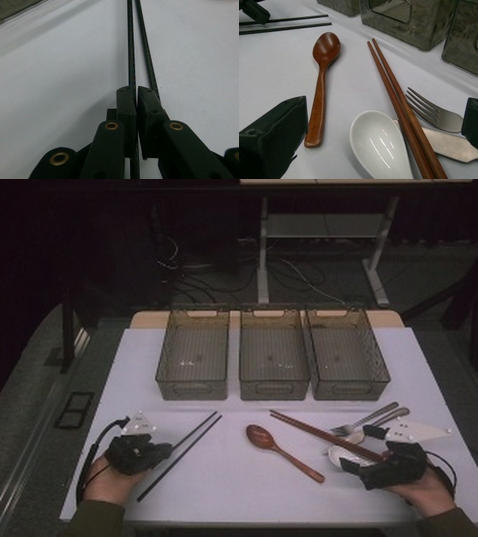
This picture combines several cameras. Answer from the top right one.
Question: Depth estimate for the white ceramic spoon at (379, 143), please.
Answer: The white ceramic spoon at (379, 143) has a depth from the camera of 13.0 centimetres.

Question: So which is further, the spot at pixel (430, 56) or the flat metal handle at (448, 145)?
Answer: Of the spot at pixel (430, 56) and the flat metal handle at (448, 145), the one with the larger depth is the spot at pixel (430, 56).

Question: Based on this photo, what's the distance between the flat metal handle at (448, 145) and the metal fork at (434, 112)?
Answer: The vector from the flat metal handle at (448, 145) to the metal fork at (434, 112) has a length of 3.5 centimetres.

